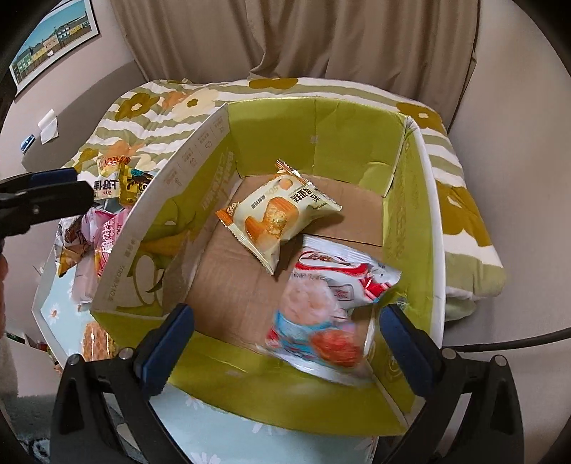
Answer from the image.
The actual distance between the spot at <289, 234> and the spot at <293, 74> is close to one hundred twenty-three centimetres.
The camera's distance to the spot at <400, 318> comes out to nine centimetres.
The distance between the lens and the spot at <363, 150> is twenty-eight centimetres.
